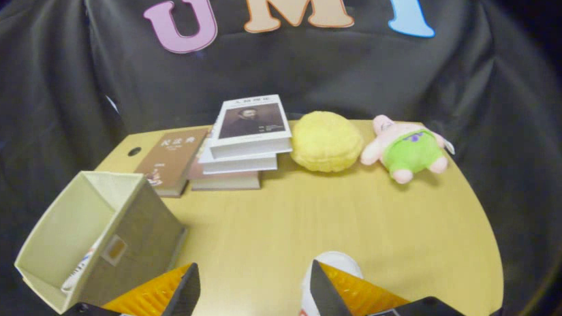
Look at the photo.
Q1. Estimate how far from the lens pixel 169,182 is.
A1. Around 45 centimetres.

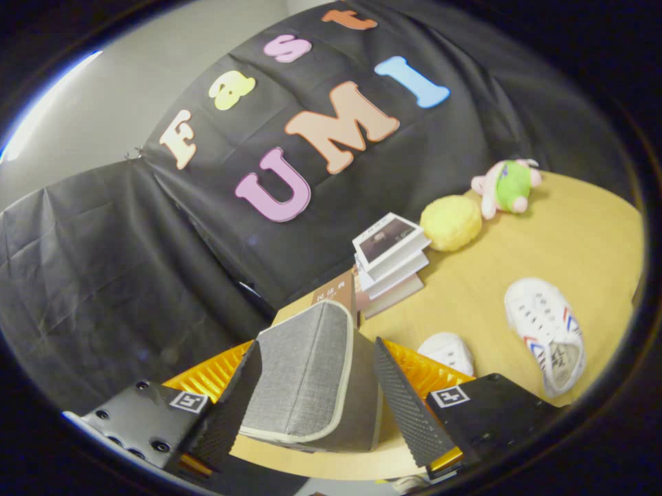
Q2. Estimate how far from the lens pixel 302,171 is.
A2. Around 89 centimetres.

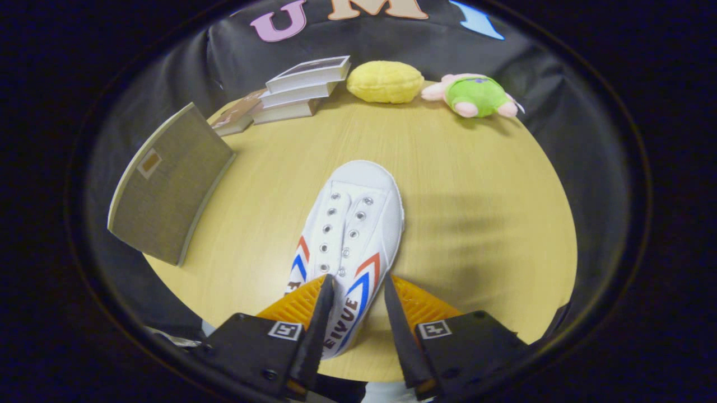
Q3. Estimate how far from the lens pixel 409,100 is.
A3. Around 33 centimetres.

